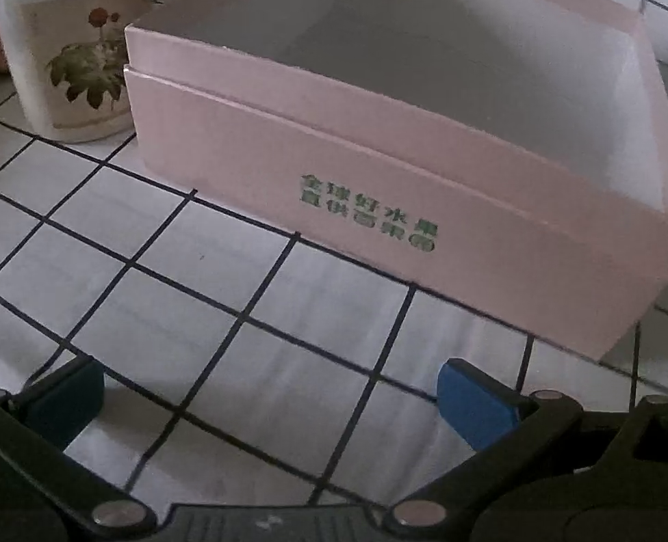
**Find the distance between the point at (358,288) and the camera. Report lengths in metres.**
Depth: 0.18 m.

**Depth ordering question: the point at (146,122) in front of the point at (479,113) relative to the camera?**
Yes.

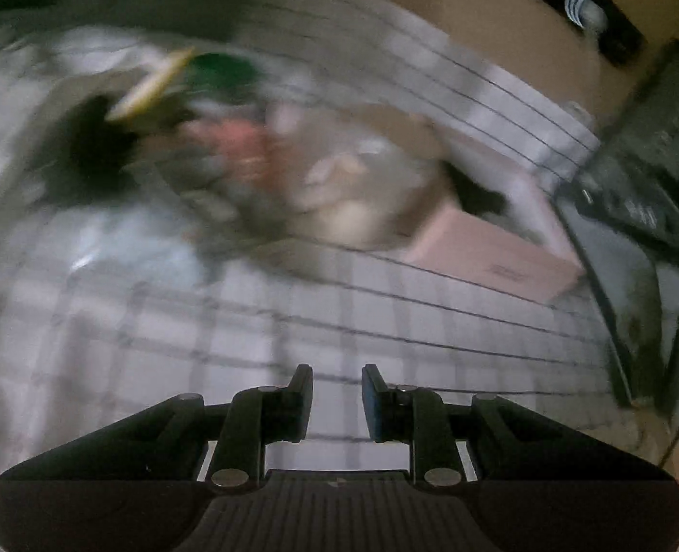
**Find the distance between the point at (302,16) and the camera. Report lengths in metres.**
Depth: 0.37 m.

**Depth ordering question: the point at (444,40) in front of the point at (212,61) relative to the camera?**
No.

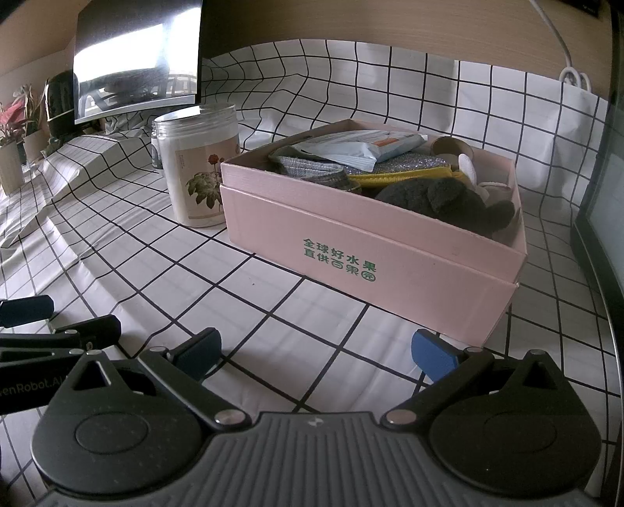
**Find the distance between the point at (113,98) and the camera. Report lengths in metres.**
Depth: 0.50 m.

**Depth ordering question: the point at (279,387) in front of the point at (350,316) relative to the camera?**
Yes.

